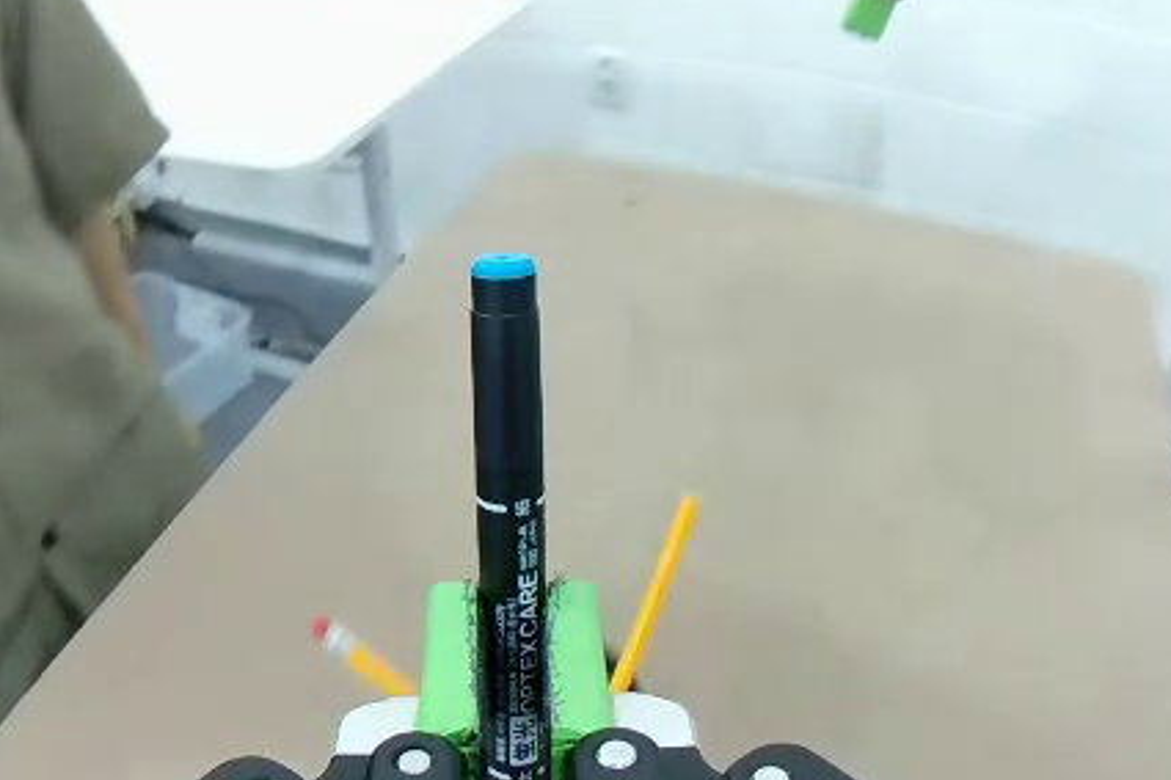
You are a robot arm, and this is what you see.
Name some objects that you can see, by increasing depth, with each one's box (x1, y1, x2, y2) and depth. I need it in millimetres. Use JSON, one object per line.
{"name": "yellow pencil", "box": [314, 617, 416, 697], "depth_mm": 482}
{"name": "white wall outlet", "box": [590, 50, 631, 113], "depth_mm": 1814}
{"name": "clear plastic bin", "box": [132, 270, 253, 422], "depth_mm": 1971}

